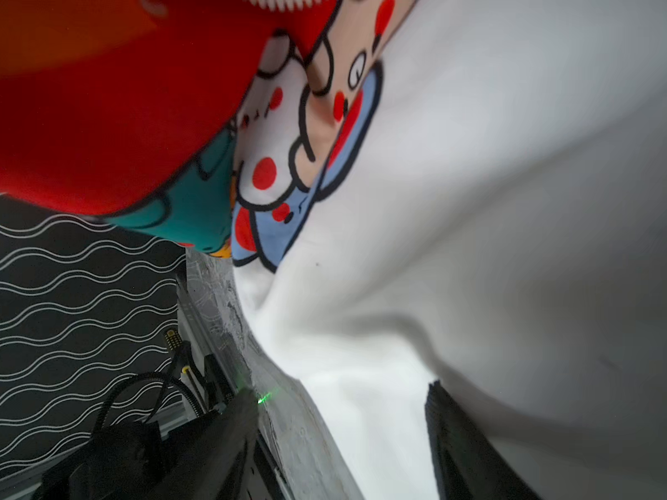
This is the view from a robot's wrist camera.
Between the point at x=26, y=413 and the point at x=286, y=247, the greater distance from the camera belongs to the point at x=26, y=413.
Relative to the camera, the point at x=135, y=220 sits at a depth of 10.0cm.
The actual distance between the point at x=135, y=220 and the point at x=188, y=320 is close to 43.3cm.
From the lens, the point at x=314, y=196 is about 11.7cm away.
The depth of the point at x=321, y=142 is 11.1cm.
